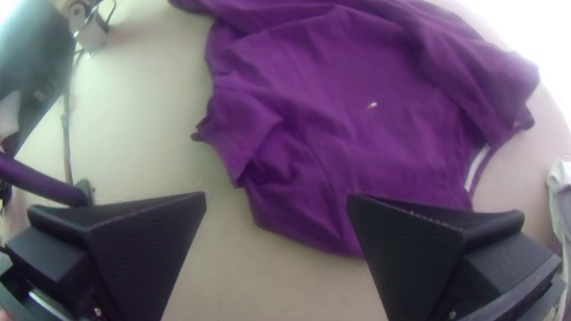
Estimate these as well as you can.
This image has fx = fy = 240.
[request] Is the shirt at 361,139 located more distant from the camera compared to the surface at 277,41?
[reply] No
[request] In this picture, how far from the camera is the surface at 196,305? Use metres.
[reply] It's 0.181 metres away.
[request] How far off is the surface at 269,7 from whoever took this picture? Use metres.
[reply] That's 0.250 metres.
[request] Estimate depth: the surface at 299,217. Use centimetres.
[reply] About 17.9 centimetres from the camera.
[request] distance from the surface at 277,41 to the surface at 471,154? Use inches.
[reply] 9.9 inches
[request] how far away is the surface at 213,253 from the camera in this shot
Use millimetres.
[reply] The camera is 198 millimetres from the surface at 213,253.
